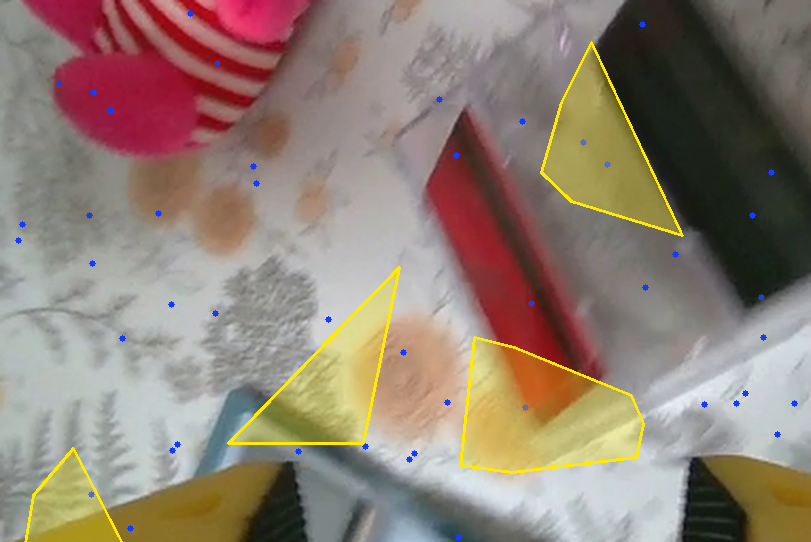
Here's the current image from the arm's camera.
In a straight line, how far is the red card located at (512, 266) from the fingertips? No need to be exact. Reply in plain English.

The Euclidean distance from the gripper fingertips to the red card located at (512, 266) is 15 centimeters.

